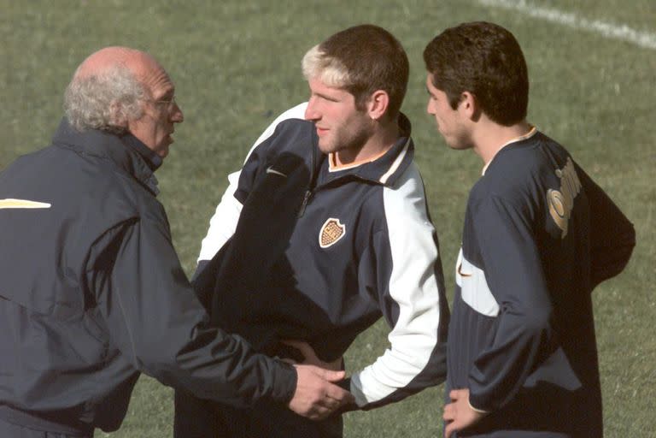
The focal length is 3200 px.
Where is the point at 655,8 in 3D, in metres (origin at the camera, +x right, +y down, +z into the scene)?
(3.15, -2.02, 30.77)

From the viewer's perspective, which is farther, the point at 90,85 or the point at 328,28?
the point at 328,28

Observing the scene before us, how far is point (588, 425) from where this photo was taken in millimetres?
10805

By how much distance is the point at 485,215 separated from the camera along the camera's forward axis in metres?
10.1

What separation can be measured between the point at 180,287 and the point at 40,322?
19.5 inches

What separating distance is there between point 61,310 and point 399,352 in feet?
5.07

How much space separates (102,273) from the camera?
10758 millimetres

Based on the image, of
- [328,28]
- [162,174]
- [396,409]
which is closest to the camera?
[396,409]

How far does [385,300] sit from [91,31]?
17738mm

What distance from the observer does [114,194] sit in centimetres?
1080

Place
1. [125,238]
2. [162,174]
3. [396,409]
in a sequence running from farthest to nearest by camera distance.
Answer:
1. [162,174]
2. [396,409]
3. [125,238]

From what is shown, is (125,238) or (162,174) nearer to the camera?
(125,238)

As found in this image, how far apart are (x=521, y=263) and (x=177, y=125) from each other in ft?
49.3

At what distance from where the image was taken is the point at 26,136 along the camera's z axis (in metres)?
25.0

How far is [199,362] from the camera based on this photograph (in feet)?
35.9

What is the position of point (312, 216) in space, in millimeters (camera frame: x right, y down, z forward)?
(-61, -8, 12281)

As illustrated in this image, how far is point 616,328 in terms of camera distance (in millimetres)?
18609

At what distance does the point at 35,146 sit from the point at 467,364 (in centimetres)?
1414

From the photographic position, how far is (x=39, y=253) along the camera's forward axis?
35.6ft

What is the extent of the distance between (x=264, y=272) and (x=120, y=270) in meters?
1.84

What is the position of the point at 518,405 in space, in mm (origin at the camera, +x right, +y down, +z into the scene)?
(630, 618, 10602)

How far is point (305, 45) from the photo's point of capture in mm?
28469

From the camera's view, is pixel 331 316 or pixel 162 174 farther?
pixel 162 174
